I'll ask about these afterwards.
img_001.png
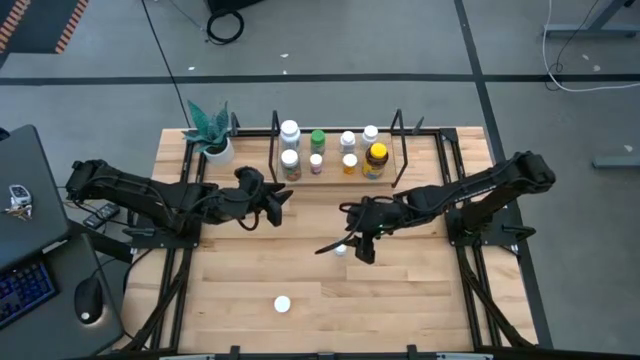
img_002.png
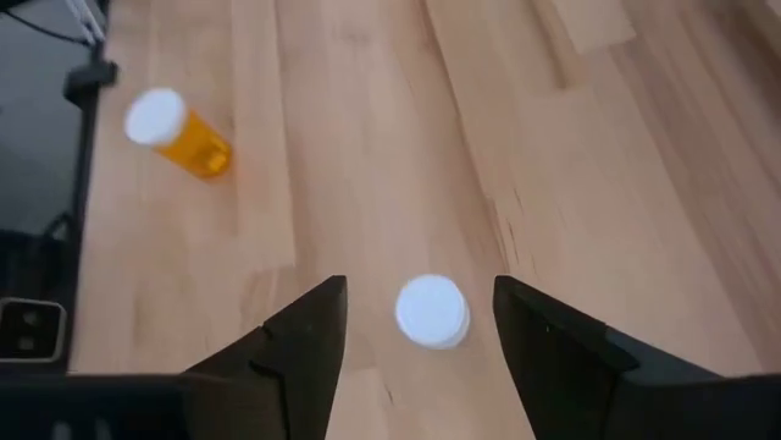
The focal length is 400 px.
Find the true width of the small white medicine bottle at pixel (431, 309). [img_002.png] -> ~3.5 cm
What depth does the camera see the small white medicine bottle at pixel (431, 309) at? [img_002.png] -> ~18.3 cm
